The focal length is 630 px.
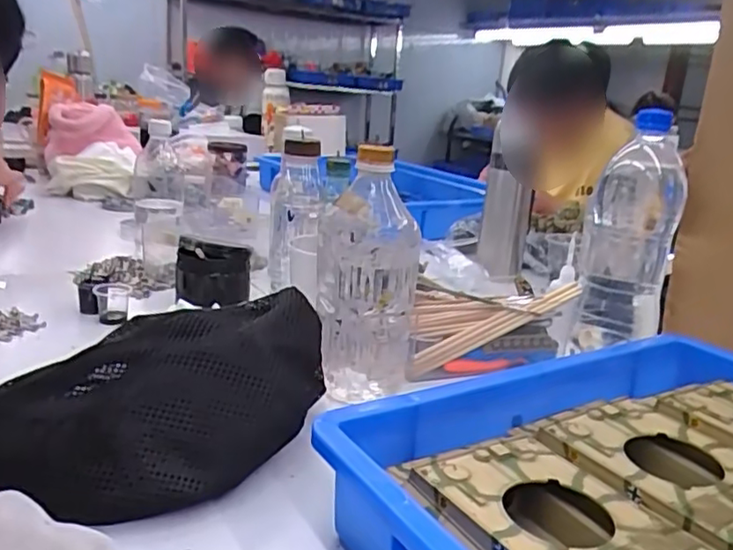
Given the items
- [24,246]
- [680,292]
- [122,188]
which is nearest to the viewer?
[680,292]

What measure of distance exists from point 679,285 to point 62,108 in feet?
4.014

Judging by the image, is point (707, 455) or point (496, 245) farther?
point (496, 245)

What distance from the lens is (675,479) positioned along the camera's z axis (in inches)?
14.16

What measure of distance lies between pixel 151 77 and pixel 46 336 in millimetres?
1615

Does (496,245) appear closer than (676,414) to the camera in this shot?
No

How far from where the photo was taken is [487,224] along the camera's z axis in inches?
38.37

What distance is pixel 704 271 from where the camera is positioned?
61.7cm

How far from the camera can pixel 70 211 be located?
3.700 feet

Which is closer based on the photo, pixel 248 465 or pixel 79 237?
pixel 248 465

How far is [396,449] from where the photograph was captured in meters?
0.393

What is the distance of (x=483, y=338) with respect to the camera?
23.81 inches

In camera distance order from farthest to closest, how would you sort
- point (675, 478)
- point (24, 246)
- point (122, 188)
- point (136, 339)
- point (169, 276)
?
point (122, 188)
point (24, 246)
point (169, 276)
point (136, 339)
point (675, 478)

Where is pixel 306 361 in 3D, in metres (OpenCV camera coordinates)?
(-0.042, 0.061, 0.443)

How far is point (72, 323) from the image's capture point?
0.634m

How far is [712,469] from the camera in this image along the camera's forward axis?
1.256 ft

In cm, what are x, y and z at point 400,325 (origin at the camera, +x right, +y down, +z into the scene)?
(2.8, 4.2, 52.1)

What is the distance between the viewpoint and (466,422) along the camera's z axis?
1.370 ft

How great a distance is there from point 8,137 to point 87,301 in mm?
1196

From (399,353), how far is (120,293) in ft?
1.029

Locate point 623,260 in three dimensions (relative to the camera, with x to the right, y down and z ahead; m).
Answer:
(0.246, -0.014, 0.603)

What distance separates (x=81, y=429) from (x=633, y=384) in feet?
1.301

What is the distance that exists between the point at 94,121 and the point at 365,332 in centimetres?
108.7
